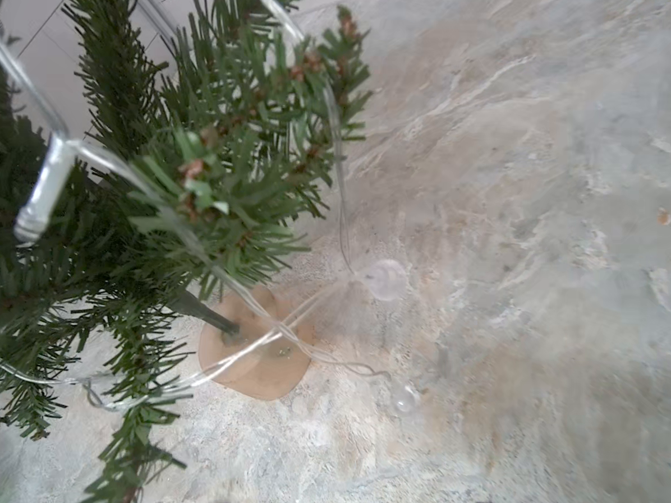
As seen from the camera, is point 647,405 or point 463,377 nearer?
point 647,405

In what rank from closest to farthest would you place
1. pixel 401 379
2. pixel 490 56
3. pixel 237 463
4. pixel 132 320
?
pixel 132 320 < pixel 401 379 < pixel 237 463 < pixel 490 56

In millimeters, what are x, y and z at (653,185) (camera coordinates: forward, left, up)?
(231, -197, 37)

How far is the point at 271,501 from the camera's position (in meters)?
0.248

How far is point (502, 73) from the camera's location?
0.348m

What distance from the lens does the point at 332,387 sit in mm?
272

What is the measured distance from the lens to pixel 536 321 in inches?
8.78

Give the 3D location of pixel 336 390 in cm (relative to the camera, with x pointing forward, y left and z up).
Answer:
(26.8, -0.1, -9.7)

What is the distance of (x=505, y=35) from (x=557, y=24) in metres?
0.044

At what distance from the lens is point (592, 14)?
13.01 inches

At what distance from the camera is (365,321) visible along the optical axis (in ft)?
0.942

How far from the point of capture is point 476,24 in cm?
40.4

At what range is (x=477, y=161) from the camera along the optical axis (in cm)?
31.2

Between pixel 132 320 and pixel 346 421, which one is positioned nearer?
pixel 132 320

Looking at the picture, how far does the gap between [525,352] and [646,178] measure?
5.10 inches

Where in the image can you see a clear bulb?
[49, 180]

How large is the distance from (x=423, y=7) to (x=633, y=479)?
477 mm

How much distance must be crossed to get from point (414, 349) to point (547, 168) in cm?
15.6
